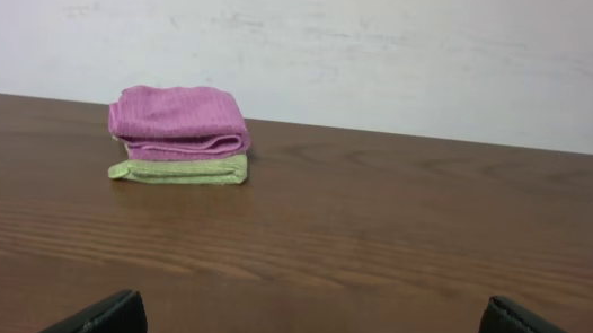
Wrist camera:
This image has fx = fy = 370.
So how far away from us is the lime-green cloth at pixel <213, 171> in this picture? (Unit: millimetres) 437
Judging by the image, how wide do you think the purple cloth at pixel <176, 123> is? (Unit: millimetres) 152
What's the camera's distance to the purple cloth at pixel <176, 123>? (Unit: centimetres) 43.1
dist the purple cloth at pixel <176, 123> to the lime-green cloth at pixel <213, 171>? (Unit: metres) 0.070
